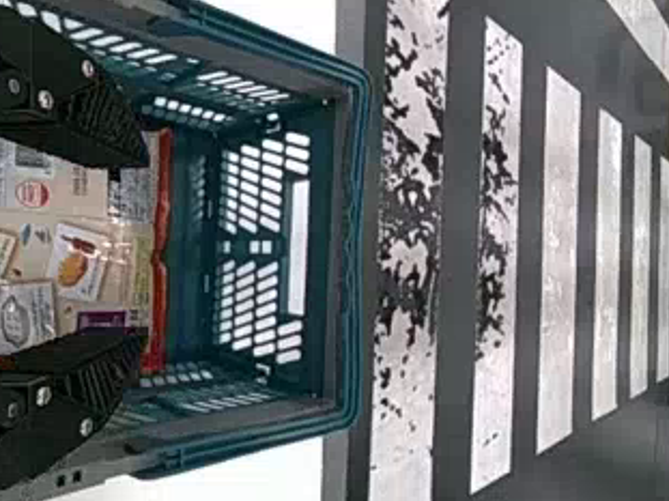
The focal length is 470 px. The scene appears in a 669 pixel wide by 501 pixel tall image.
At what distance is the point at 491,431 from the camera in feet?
7.672

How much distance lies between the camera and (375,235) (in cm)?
169.6

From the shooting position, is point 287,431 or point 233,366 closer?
point 287,431

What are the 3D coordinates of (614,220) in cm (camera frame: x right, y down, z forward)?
(214.7, -23.3, 372.1)

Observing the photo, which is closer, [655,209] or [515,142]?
[515,142]

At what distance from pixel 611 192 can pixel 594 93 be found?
2.532ft

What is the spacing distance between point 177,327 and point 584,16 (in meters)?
3.743

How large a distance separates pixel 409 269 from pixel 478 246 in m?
0.541

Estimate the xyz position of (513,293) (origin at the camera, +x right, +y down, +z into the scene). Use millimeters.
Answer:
(923, 224, 2489)

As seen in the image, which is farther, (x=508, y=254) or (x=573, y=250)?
(x=573, y=250)

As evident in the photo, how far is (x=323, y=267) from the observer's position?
28.1 cm

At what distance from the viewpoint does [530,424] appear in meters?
2.659

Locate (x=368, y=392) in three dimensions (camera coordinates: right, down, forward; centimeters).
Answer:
(12.0, 50.7, 167.7)

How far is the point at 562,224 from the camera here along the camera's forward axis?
2955 millimetres

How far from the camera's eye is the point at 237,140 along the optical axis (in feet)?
1.169

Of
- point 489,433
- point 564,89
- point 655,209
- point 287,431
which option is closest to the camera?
point 287,431

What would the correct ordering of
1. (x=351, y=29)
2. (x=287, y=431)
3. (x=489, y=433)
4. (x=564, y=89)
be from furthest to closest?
(x=564, y=89)
(x=489, y=433)
(x=351, y=29)
(x=287, y=431)

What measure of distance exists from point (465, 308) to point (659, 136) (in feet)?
12.799

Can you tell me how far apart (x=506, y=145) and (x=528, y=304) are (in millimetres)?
872

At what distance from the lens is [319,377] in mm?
279

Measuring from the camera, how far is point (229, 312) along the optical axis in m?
0.350

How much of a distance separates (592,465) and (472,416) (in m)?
1.864

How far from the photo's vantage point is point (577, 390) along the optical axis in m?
3.176
